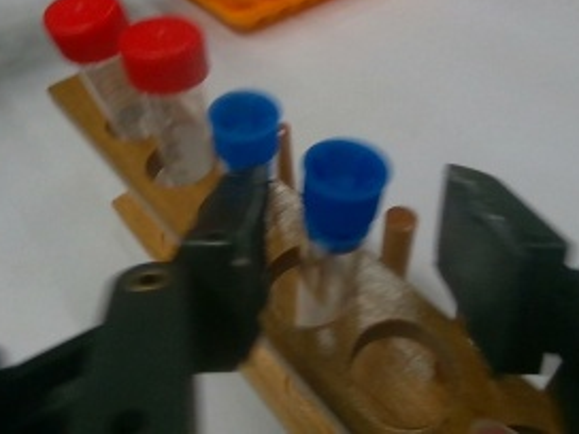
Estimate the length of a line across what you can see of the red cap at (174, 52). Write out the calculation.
True size ≈ 1.9 cm
Endpoints: (123, 65), (204, 45)
Size in the image = √((204 − 123)² + (65 − 45)²) = 83 px
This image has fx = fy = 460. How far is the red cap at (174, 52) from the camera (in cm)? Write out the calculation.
Distance from the camera = focal length × true size ÷ size in the image = 460 × 1.9 ÷ 83 = 10.5 cm
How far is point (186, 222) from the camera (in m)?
0.115
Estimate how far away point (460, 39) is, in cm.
34.0
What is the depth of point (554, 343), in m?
0.072
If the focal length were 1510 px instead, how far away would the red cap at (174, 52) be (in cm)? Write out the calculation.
Distance from the camera = focal length × true size ÷ size in the image = 1510 × 1.9 ÷ 83 = 34.6 cm
